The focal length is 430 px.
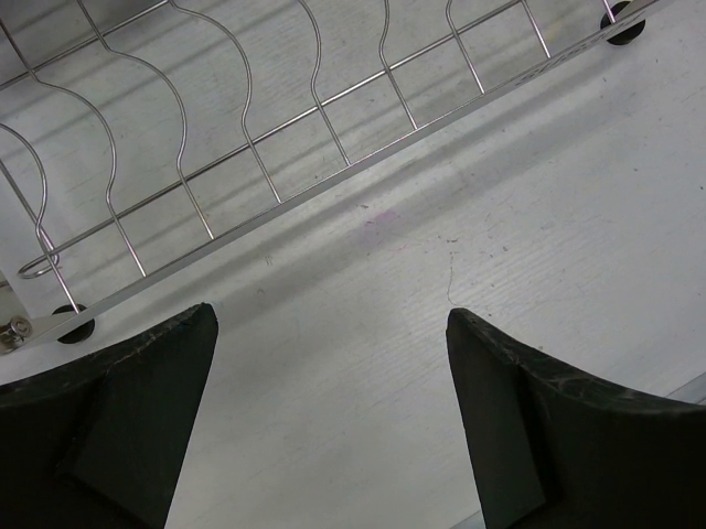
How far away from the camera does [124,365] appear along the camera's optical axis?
0.092m

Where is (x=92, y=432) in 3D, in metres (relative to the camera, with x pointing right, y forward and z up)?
(-0.047, 0.080, -0.031)

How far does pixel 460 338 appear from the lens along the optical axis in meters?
0.132

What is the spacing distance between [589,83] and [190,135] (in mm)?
245

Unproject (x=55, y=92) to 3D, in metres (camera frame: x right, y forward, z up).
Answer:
(-0.171, 0.254, 0.105)

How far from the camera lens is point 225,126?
258 millimetres

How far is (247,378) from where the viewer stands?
262mm

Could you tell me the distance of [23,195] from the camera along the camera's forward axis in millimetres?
254

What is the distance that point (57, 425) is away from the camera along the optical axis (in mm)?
70

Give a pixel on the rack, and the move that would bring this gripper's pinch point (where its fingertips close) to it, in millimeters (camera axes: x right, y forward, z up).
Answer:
(254, 143), offset (-48, 108, 91)

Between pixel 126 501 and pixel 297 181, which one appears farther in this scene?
pixel 297 181

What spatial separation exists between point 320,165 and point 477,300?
0.412 ft

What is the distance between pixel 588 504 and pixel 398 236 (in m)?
0.205

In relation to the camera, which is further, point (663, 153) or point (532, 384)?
point (663, 153)

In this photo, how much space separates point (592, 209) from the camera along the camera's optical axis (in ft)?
0.872

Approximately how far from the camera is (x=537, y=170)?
264mm

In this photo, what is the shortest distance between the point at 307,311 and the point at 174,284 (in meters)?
0.081
